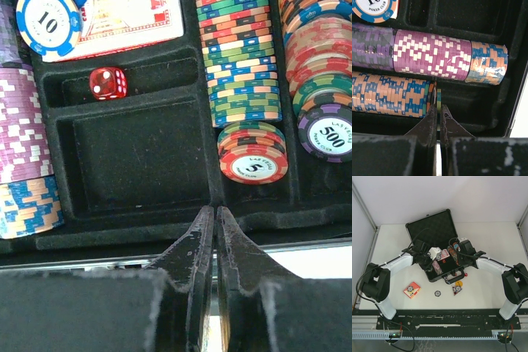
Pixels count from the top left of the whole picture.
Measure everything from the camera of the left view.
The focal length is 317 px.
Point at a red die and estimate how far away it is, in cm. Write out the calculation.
Pixel: (108, 82)
Opposite edges: (89, 84), (127, 82)
Apparent size = √((127 - 89)² + (84 - 82)²) = 38 px
True size ≈ 2.3 cm
Distance = focal length × true size / apparent size = 317 × 2.3 / 38 = 19.2 cm
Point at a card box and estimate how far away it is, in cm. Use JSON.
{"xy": [124, 22], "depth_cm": 18.3}
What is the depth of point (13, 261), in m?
0.194
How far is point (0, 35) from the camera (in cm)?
18.0
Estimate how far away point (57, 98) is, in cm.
20.7
